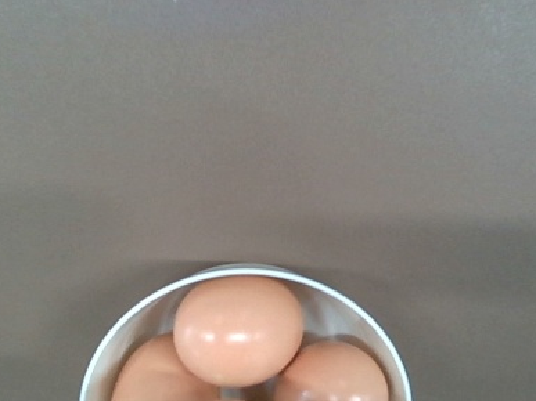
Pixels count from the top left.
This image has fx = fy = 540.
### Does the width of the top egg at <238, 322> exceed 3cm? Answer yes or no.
yes

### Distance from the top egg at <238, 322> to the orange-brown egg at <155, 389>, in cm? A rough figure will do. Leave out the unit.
4

